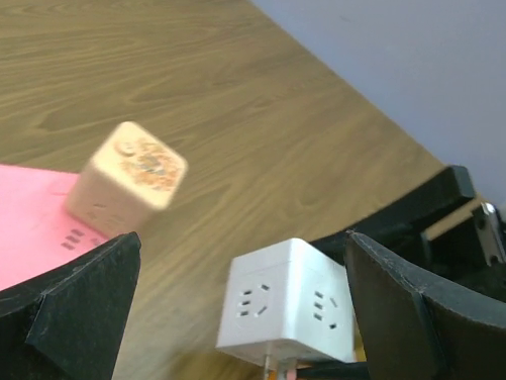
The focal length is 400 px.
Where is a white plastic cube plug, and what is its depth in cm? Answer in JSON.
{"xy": [287, 305], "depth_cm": 20.5}
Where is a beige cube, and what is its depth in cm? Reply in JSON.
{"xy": [131, 177], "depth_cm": 24.9}
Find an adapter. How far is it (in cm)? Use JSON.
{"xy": [10, 231], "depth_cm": 24.3}
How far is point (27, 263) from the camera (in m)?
0.240
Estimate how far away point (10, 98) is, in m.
0.362
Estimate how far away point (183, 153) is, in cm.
41.9
